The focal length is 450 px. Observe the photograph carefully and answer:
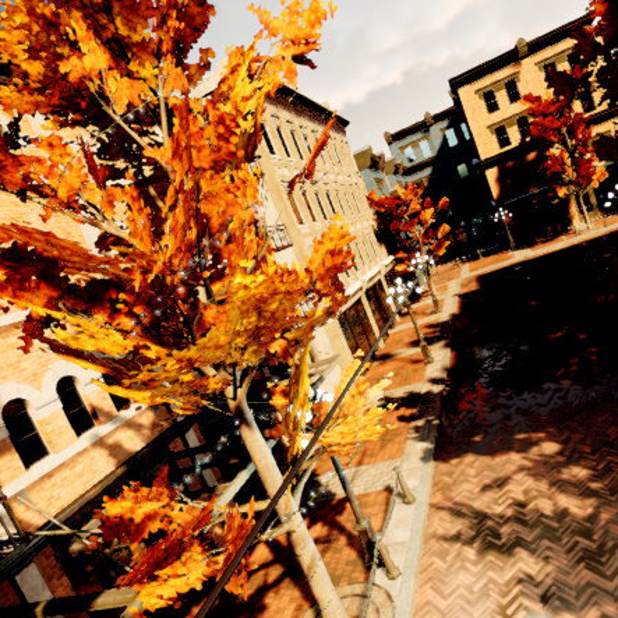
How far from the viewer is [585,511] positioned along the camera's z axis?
7.42 metres

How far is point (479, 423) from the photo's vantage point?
11846 millimetres

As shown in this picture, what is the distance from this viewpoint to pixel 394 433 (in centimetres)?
1324

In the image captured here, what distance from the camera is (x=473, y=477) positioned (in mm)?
9722

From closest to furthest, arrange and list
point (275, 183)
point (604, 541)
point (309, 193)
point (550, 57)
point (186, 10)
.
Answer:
point (186, 10), point (604, 541), point (275, 183), point (309, 193), point (550, 57)

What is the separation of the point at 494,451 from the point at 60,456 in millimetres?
8941

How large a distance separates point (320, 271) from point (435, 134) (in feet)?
156

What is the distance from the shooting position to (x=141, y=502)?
6003mm

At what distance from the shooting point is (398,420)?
13.9m

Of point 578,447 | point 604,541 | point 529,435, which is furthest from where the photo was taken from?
point 529,435

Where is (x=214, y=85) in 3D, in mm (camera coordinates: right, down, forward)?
(-3552, -8667, 17749)

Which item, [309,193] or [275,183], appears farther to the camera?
[309,193]

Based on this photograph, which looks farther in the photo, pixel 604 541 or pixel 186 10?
pixel 604 541

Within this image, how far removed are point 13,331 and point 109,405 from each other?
2197 millimetres

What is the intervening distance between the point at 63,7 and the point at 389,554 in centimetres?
969

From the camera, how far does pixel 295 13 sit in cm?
635

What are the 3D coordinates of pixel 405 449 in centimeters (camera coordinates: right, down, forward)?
(267, 383, 1196)

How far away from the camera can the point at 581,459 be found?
8.68 metres

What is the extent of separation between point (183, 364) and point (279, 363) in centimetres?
1103

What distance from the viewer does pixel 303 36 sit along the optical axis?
21.2 feet

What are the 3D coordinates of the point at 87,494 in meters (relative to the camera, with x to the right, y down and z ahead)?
(-3.75, 3.19, 8.30)

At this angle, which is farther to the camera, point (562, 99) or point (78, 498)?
point (562, 99)

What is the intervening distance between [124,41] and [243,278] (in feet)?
12.3
